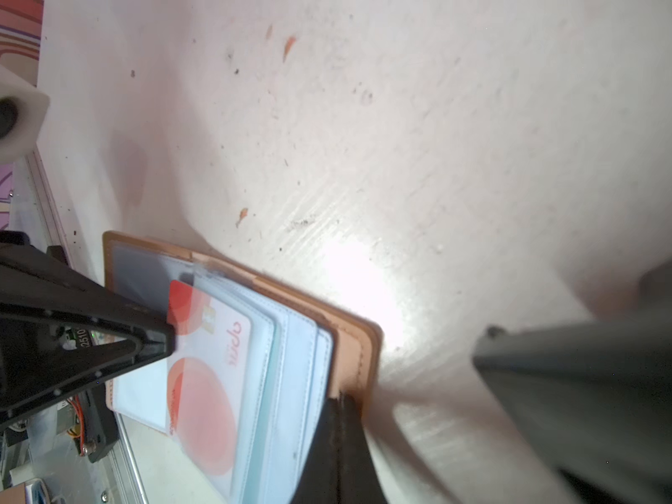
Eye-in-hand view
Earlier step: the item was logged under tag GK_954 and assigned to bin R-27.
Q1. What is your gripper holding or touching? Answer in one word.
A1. Wallet

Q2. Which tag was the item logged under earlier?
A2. Tag GK_954

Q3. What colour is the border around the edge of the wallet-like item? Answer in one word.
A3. Brown

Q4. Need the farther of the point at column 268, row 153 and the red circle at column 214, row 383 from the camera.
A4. red circle at column 214, row 383

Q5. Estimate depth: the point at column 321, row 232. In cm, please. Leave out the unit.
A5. 9.7

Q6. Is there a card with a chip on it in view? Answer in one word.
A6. Yes

